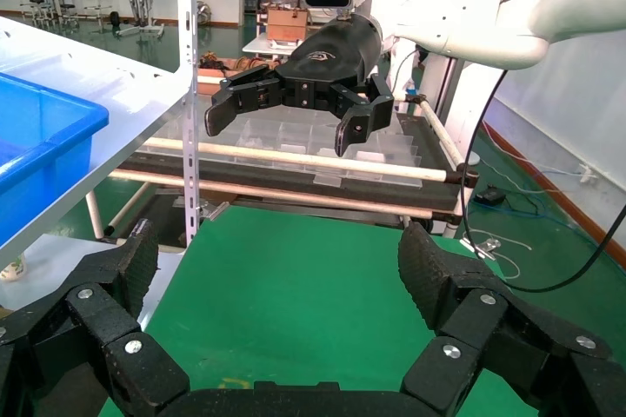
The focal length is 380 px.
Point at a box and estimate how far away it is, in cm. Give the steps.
Pixel: (285, 21)
Opposite edges: (267, 24), (306, 26)
Size in the image = √((306 - 267)² + (26 - 24)²) = 39 px
Real size ≈ 36.3 cm
Distance = focal length · real size / size in the image = 380 · 36.3 / 39 = 353.7 cm
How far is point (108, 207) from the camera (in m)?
1.956
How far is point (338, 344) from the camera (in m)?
0.544
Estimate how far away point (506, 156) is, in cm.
309.2
